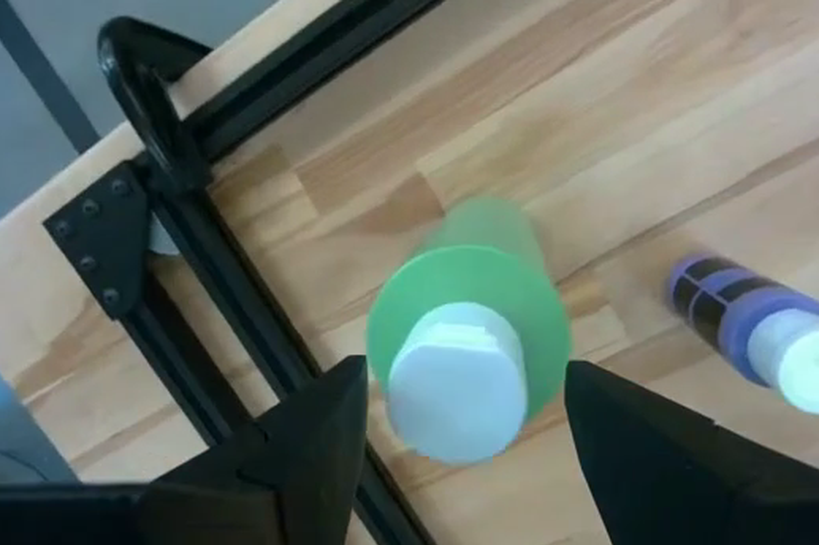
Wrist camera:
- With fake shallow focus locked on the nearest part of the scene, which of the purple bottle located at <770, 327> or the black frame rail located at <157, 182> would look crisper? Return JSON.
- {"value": "the purple bottle"}
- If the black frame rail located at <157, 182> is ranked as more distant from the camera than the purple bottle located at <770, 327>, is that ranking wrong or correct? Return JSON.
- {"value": "correct"}
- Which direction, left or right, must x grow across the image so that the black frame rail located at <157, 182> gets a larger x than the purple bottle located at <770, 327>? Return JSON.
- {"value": "left"}
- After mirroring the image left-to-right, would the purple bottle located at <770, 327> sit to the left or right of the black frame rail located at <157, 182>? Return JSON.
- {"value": "left"}
